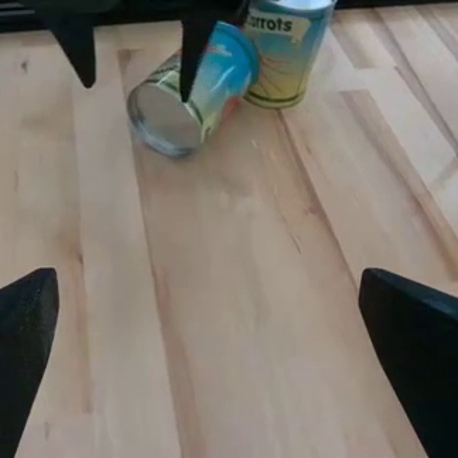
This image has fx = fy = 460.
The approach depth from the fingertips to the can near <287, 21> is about 11.0 in.
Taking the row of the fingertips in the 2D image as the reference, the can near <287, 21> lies above it.
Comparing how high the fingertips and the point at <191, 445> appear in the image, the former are higher.
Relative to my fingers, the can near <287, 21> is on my right.
